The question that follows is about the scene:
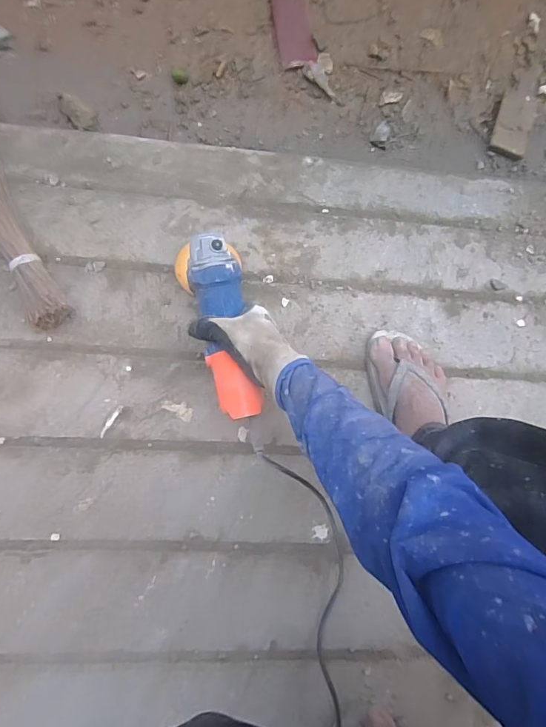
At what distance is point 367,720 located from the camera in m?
0.54

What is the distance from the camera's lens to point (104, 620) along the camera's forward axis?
53.7cm

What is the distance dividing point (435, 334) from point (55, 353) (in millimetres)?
551

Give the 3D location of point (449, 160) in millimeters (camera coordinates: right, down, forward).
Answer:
(311, -359, 739)

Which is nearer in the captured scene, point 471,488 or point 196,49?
point 471,488

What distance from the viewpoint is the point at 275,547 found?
0.58 metres

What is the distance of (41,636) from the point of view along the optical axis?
0.53 metres

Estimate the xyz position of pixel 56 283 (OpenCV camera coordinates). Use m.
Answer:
(-0.299, -0.111, 0.599)

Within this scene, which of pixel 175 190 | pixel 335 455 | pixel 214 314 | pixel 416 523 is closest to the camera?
pixel 416 523

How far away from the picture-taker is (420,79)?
73.3cm

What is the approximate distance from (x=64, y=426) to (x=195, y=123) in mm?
518

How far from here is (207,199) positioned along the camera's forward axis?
66.0 centimetres

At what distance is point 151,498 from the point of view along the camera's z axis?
577 millimetres

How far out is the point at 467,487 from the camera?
1.074ft

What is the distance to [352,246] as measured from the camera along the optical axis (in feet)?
2.21

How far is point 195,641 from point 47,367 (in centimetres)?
39.7

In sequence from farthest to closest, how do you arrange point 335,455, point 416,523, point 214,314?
point 214,314
point 335,455
point 416,523

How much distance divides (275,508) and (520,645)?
401 millimetres

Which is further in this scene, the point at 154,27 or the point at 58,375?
the point at 154,27

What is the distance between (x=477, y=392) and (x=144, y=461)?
494 millimetres

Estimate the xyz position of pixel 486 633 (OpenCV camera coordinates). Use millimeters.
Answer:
(113, 142, 233)

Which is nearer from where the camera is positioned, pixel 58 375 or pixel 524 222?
pixel 58 375

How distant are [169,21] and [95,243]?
15.65 inches
